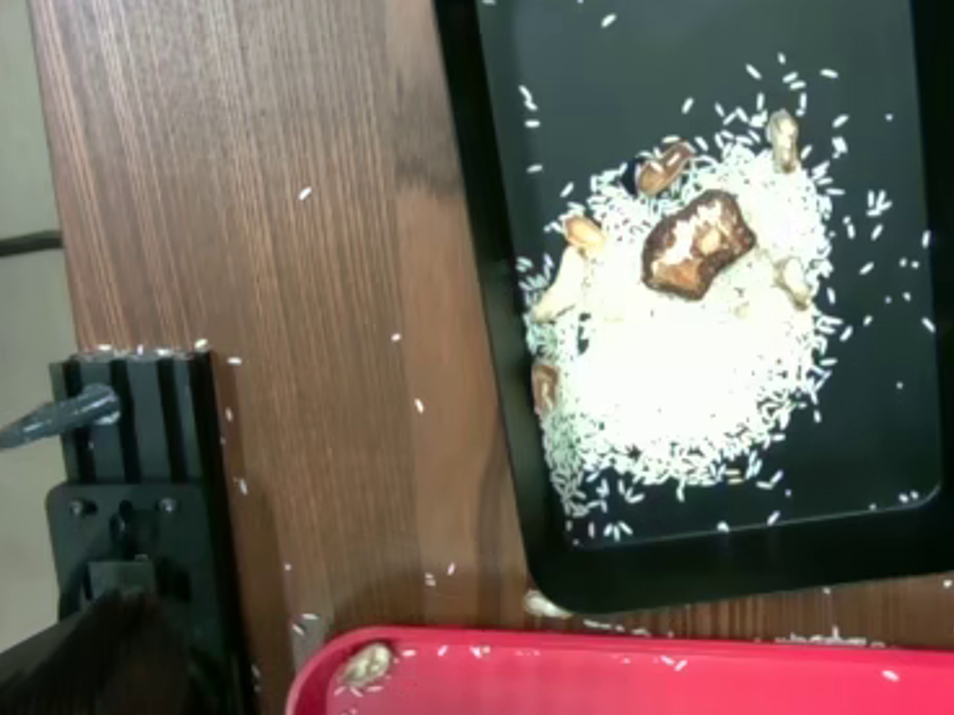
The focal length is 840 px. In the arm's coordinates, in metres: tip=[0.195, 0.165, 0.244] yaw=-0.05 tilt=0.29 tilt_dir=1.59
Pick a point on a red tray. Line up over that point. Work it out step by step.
Red tray: pixel (511, 713)
Going straight down, the gripper lands at: (594, 318)
Error right in the picture ≈ -0.035 m
Error up in the picture ≈ -0.182 m
Picture right, in the arm's axes = (cos(yaw), sin(yaw)) = (cos(-0.05), sin(-0.05)) = (0.999, -0.050)
Picture up, in the arm's axes = (-sin(yaw), cos(yaw)) = (0.050, 0.999)
Move = error right × picture right + error up × picture up = -0.035 × (0.999, -0.050) + (-0.182) × (0.050, 0.999) = (-0.044, -0.180) m
Goal = tip + move = (0.195, 0.165) + (-0.044, -0.180) = (0.151, -0.015) m
Length of the move = √((-0.044)² + (-0.180)²) = 0.185 m
Lined up before moving (within 0.02 m)? 0.185 ≥ 0.02, so no
